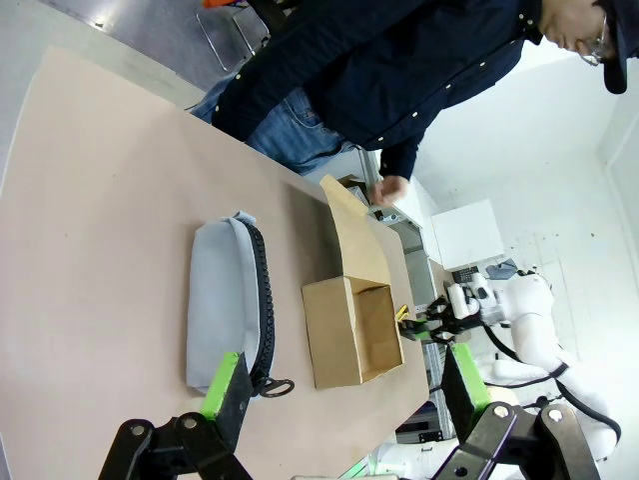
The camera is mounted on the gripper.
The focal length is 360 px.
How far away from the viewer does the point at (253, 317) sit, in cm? 37.0 cm
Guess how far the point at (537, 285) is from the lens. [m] 0.731 m
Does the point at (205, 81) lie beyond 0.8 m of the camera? yes
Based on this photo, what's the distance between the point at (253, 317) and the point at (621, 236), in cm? 370.0 cm
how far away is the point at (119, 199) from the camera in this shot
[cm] 35.7 cm
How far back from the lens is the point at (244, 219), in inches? 17.5 in
